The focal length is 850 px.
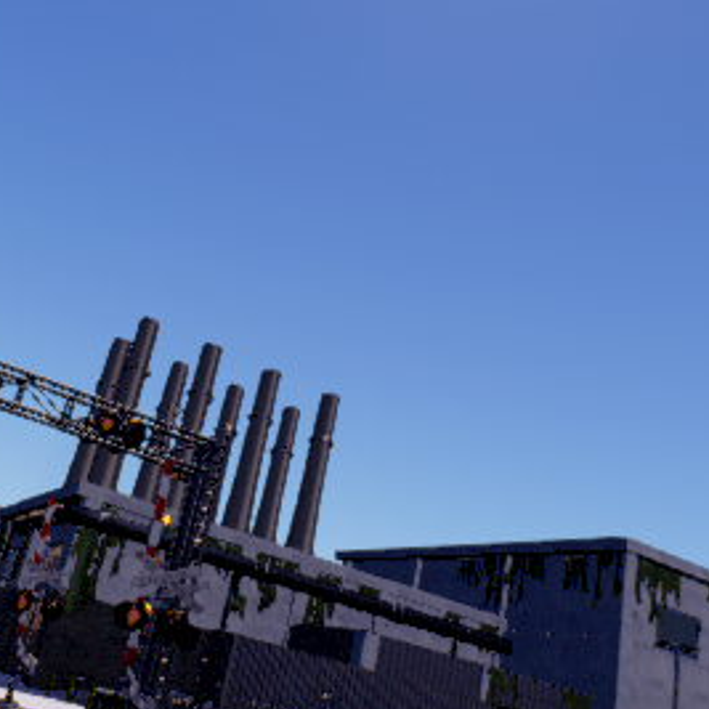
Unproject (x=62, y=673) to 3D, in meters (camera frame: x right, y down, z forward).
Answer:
(-15.48, 16.98, 42.77)

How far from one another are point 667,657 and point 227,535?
27.7m

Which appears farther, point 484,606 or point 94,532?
point 484,606

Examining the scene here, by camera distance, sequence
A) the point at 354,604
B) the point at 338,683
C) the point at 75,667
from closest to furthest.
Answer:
the point at 338,683 → the point at 75,667 → the point at 354,604

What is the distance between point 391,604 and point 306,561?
6.38 m

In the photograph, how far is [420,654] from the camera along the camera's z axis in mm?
45766

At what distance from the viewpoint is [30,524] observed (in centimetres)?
4911

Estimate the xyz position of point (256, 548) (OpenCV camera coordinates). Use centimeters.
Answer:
(-610, 1179, 4968)

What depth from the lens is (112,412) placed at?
22.6 m

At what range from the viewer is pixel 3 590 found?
183ft

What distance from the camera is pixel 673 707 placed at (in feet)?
156

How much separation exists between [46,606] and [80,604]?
46.4 ft

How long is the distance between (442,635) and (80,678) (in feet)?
82.6

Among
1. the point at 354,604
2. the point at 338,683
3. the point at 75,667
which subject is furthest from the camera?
the point at 354,604

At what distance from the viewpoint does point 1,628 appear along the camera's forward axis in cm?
5040

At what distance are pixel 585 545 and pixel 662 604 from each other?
18.4 feet

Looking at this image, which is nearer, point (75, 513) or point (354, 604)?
point (75, 513)

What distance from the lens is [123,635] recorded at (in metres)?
45.0

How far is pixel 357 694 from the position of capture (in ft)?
106

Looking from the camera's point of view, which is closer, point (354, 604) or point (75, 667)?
point (75, 667)

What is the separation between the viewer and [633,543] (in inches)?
2083

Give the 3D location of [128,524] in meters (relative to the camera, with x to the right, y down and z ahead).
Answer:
(-12.52, 9.58, 45.02)

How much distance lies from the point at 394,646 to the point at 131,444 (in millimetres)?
27018
